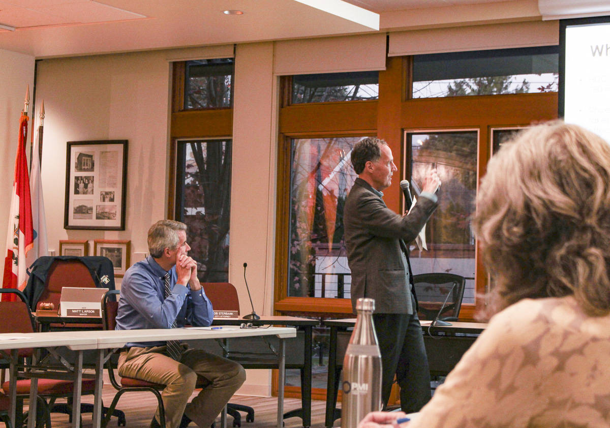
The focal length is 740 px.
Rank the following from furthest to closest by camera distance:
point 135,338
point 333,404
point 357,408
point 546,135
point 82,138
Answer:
point 82,138 > point 333,404 > point 135,338 > point 357,408 > point 546,135

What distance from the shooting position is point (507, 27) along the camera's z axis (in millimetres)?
6008

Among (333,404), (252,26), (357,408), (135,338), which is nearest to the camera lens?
(357,408)

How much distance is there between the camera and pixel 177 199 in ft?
23.9

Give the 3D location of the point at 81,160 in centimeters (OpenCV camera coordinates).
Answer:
(-226, -54, 750)

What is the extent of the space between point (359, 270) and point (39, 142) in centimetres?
508

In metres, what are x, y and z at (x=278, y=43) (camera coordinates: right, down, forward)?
(-0.25, -1.56, 6.81)

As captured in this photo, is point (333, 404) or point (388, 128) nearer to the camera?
point (333, 404)

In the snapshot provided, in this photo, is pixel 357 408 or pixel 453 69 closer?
pixel 357 408

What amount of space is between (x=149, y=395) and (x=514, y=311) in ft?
20.4

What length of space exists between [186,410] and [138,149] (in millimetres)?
3948

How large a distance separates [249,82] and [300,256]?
1695 mm

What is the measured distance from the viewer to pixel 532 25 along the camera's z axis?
5922 mm

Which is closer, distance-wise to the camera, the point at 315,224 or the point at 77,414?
the point at 77,414

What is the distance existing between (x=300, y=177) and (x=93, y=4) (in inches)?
92.4

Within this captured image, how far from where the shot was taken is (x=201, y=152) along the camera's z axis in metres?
7.27

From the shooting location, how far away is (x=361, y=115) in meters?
6.53

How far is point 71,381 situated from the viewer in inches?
158

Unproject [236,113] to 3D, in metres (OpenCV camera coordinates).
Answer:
(-0.64, -0.94, 6.93)

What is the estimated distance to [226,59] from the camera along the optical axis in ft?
23.5

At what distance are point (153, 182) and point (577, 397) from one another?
6.67m

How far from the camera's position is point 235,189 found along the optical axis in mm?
6906

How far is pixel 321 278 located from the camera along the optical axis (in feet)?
22.0
